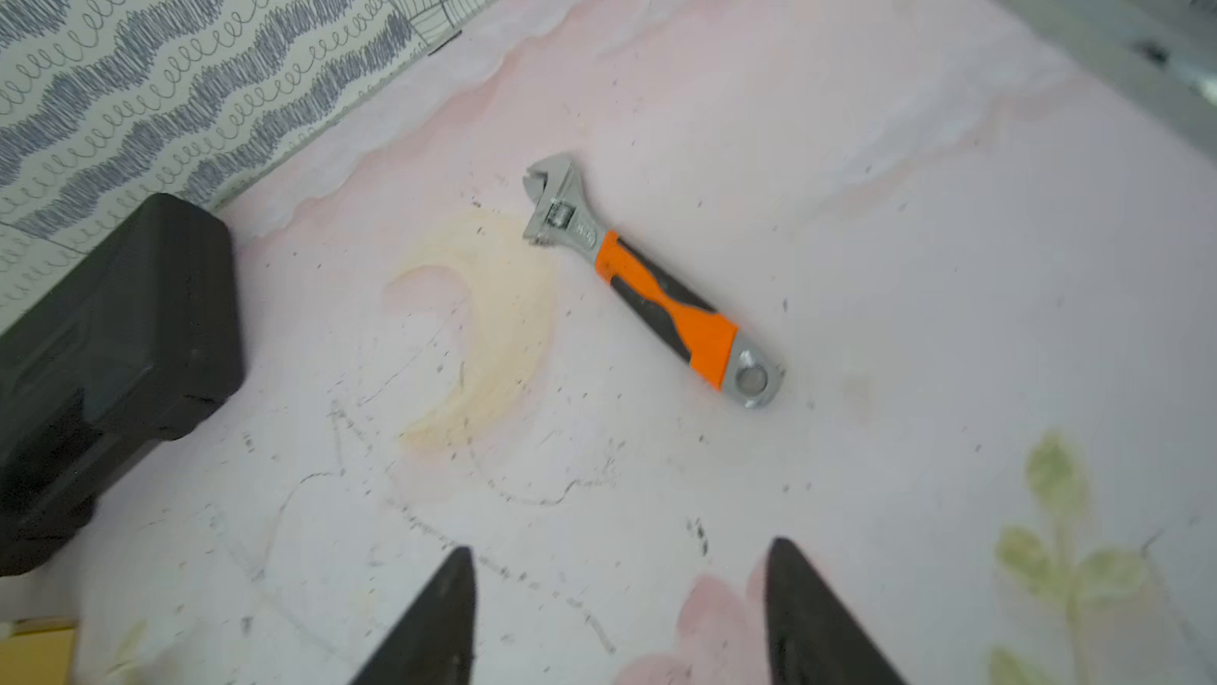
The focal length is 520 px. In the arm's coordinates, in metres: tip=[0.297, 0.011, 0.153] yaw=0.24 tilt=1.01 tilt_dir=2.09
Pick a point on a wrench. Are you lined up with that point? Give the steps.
Wrench: pixel (651, 281)
Going straight down, the gripper lands at: (759, 572)
Offset right in the picture ≈ -0.036 m
Offset up in the picture ≈ 0.123 m
Picture right, in the arm's axes = (cos(yaw), sin(yaw)) = (cos(0.24), sin(0.24)) = (0.971, 0.238)
Picture up, in the arm's axes = (-sin(yaw), cos(yaw)) = (-0.238, 0.971)
Move = offset right × picture right + offset up × picture up = -0.036 × (0.971, 0.238) + 0.123 × (-0.238, 0.971) = (-0.064, 0.111) m
New position = tip + move = (0.297, 0.011) + (-0.064, 0.111) = (0.233, 0.122) m
Length of the move = √((-0.064)² + 0.111²) = 0.128 m
Lined up (within 0.02 m)? 0.128 ≥ 0.02, so no
